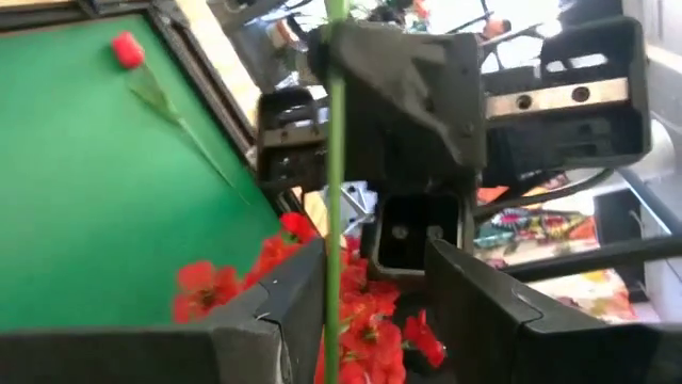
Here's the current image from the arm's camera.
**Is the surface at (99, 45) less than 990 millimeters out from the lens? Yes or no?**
yes

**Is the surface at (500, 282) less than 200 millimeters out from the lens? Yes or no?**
yes

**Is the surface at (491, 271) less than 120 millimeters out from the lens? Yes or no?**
yes

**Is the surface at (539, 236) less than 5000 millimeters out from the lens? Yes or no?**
yes

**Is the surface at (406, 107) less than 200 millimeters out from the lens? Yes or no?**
yes

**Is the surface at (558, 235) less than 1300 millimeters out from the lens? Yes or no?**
no

